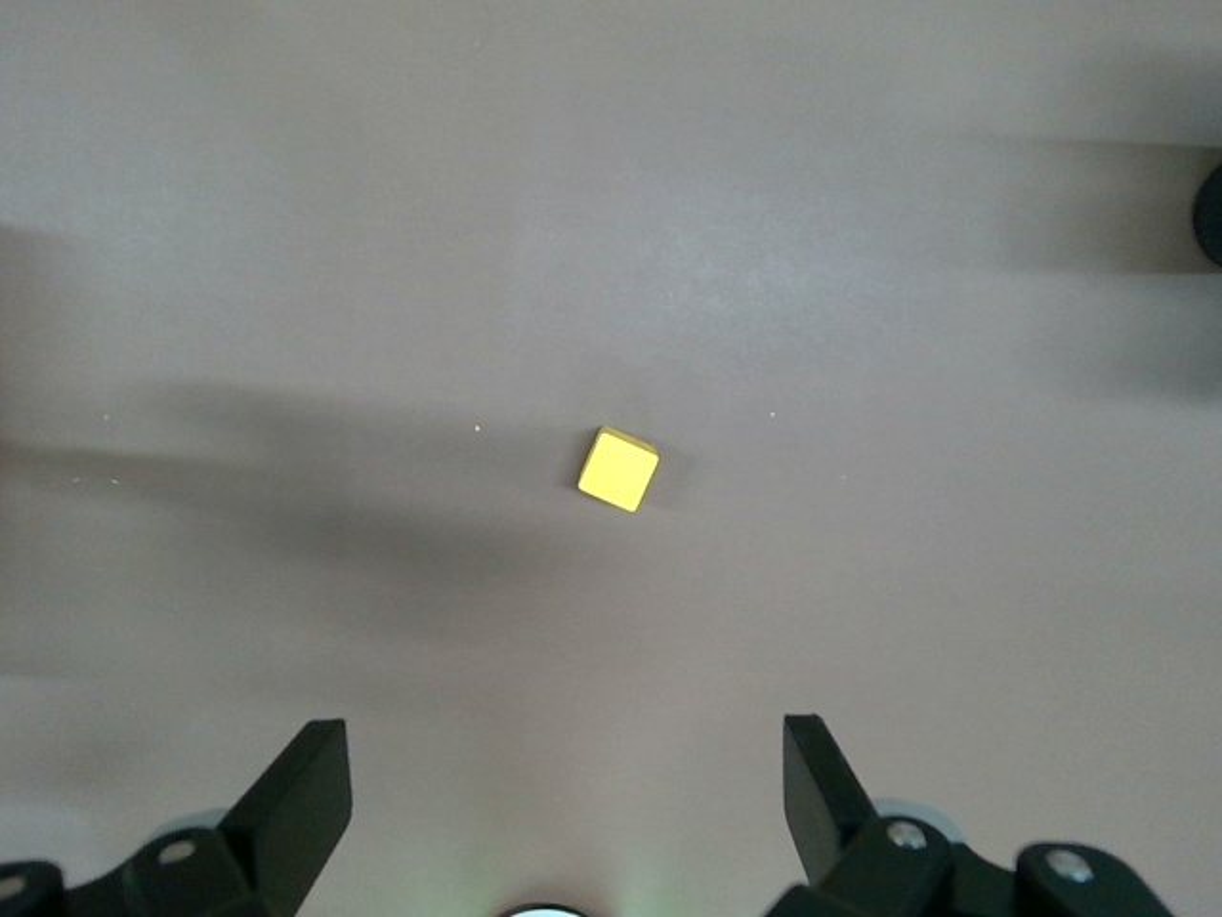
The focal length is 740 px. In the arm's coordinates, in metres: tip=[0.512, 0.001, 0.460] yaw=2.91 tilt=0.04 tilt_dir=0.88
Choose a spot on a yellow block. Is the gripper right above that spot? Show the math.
Yellow block: pixel (621, 463)
Going straight down, the gripper lands at: (607, 456)
Offset right in the picture ≈ 0.012 m
Offset up in the picture ≈ -0.005 m
Picture right, in the arm's axes = (cos(yaw), sin(yaw)) = (cos(2.91), sin(2.91)) = (-0.973, 0.230)
Picture up, in the arm's axes = (-sin(yaw), cos(yaw)) = (-0.230, -0.973)
Move = offset right × picture right + offset up × picture up = 0.012 × (-0.973, 0.230) + (-0.005) × (-0.230, -0.973) = (-0.011, 0.008) m
New position = tip + move = (0.512, 0.001) + (-0.011, 0.008) = (0.501, 0.009) m
Length of the move = √((-0.011)² + 0.008²) = 0.014 m
Lined up (within 0.02 m)? 0.014 < 0.02, so yes
